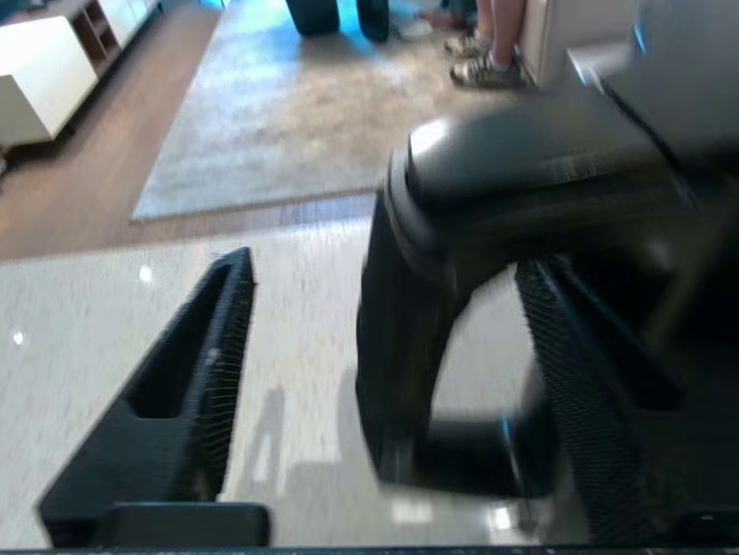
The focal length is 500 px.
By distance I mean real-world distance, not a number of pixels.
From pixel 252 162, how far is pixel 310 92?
561 millimetres

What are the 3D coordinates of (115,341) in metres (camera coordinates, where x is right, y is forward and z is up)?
(-0.166, 0.312, -0.042)

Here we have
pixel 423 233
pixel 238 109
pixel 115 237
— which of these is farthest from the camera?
pixel 238 109

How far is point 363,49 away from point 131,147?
49.19 inches

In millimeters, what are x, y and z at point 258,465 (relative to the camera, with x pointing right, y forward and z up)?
(-58, 250, -97)

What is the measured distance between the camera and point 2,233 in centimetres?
184.3

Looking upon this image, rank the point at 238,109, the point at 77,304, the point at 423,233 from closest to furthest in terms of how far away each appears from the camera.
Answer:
the point at 423,233
the point at 77,304
the point at 238,109

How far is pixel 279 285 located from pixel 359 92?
2.085 m

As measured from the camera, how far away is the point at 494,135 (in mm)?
85

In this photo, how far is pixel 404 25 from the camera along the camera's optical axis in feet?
8.677

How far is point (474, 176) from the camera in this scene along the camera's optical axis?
80 mm

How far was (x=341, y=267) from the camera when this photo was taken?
332 mm

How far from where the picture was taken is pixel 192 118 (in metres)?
2.274

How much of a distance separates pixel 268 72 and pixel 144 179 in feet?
3.011

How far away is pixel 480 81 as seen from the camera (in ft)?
6.761

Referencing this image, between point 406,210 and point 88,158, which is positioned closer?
point 406,210

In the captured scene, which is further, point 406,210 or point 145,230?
point 145,230

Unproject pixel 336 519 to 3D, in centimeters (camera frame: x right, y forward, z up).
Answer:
(-1.6, 22.9, -11.4)

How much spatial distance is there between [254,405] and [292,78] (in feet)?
7.923

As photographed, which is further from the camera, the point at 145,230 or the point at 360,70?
the point at 360,70

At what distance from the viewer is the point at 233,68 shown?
2.603 meters

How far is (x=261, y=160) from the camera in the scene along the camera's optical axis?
1961 mm

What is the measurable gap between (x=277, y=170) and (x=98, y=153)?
94.1cm
